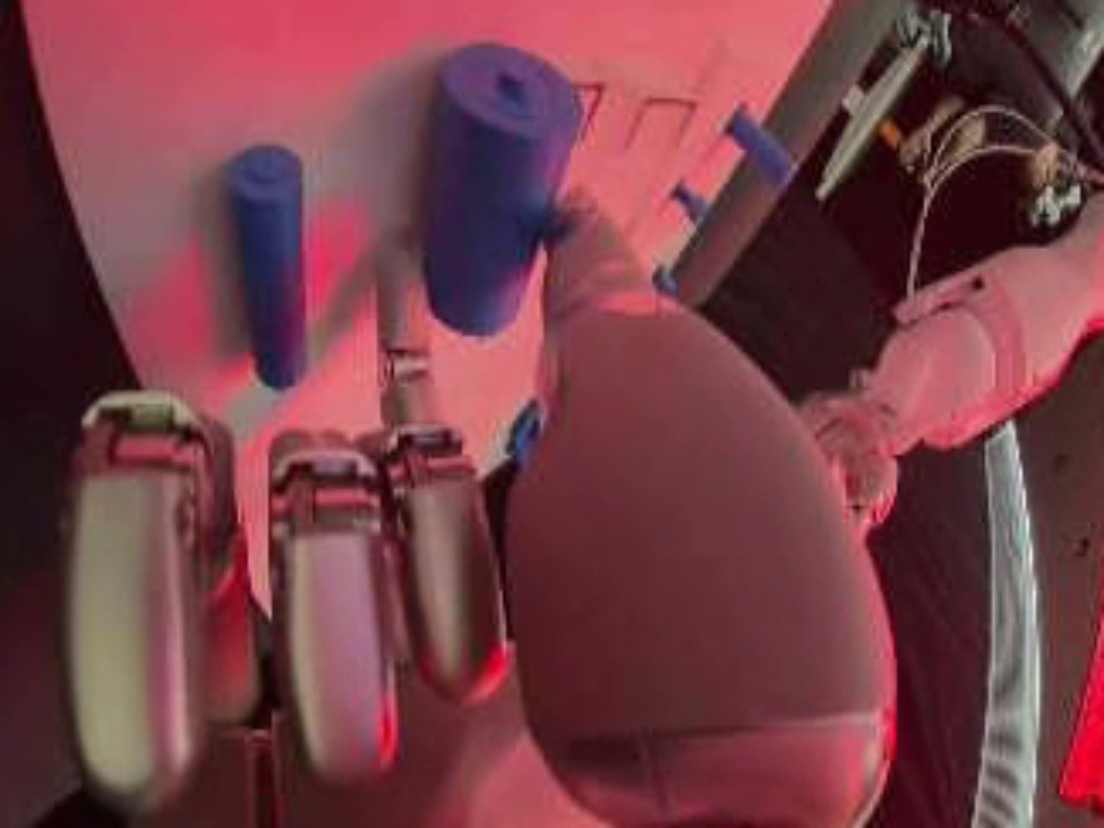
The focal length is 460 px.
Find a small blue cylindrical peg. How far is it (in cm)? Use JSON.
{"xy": [263, 181], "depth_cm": 7.5}
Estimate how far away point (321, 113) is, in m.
0.085
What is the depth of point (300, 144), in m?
0.087
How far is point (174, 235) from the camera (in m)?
0.077
